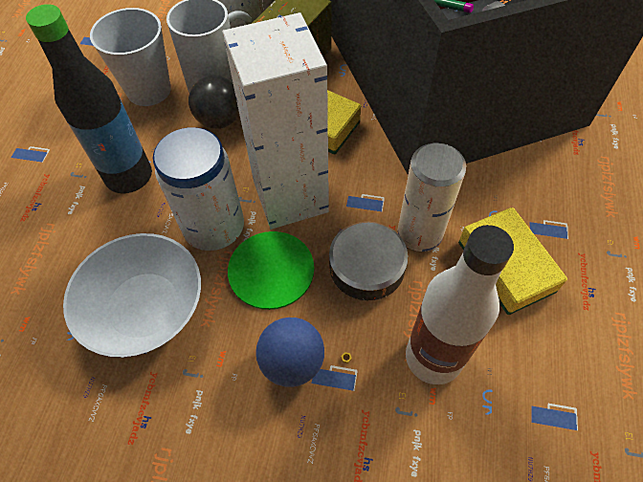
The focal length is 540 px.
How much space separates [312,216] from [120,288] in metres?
0.23

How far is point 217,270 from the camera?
2.013 feet

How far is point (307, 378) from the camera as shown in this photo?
510 millimetres

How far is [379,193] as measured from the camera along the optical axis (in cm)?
66.3

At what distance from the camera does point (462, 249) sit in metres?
0.62

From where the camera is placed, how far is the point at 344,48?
764 millimetres

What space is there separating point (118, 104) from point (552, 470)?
56.5 cm

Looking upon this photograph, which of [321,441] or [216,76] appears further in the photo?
[216,76]

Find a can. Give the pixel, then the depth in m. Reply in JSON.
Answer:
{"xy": [430, 195], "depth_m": 0.522}

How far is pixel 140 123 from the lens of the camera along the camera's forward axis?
2.386ft

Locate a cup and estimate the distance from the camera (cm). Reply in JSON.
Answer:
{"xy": [137, 65], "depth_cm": 67.3}

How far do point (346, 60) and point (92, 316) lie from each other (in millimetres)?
480

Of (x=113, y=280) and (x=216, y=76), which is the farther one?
(x=216, y=76)

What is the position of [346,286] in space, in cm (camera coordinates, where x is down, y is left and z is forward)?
(4.8, -2.7, 57.3)

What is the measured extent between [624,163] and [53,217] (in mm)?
709

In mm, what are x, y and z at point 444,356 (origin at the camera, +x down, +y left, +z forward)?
(100, -107, 470)

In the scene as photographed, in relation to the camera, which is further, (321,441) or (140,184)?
(140,184)

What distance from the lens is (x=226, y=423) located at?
52.8 cm

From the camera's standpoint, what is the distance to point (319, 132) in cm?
52.4

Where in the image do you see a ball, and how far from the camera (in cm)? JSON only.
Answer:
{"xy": [290, 352], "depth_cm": 49.6}
